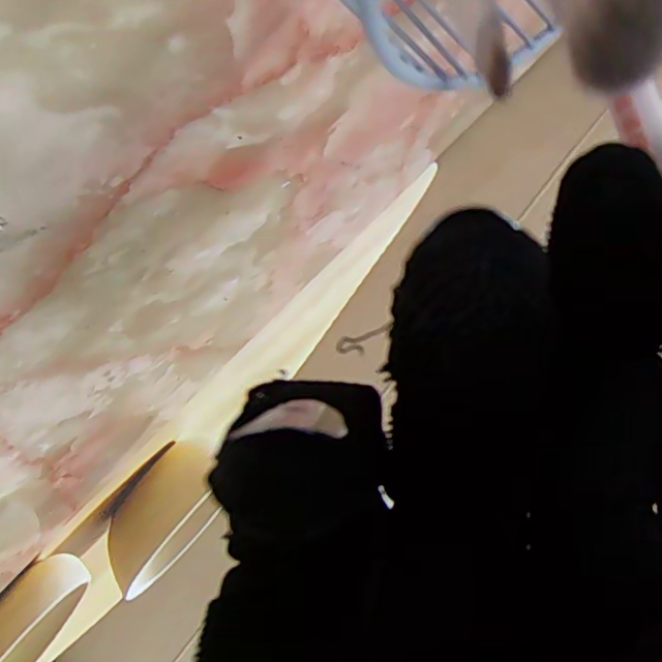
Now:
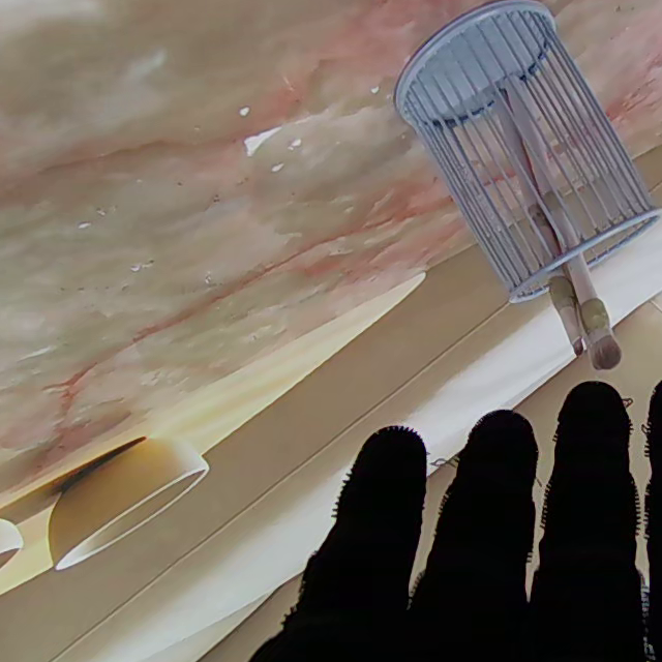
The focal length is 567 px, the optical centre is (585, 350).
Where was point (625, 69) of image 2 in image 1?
out of view
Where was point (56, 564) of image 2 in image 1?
[125, 594]
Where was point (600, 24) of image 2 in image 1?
out of view
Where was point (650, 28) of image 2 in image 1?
out of view
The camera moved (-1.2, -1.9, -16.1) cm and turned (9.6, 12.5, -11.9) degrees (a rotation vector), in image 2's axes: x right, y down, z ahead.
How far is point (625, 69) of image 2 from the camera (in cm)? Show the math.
Same point in image 1: out of view, so can't triangulate
Depth ≈ 36.1 cm
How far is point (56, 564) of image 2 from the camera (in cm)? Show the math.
Same point in image 1: (125, 594)
Lens distortion: too large to triangulate
Depth ≈ 44.6 cm
